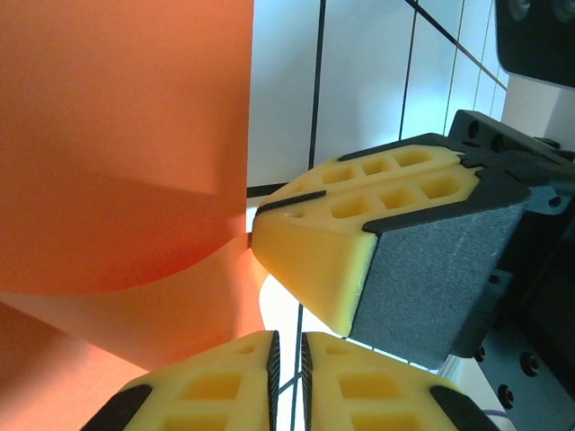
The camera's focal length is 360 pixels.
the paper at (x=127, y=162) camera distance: 91 mm
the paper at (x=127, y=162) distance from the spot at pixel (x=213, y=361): 54 mm
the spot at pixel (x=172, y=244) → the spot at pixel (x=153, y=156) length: 27 mm
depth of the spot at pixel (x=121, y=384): 102 mm
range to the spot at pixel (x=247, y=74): 118 mm
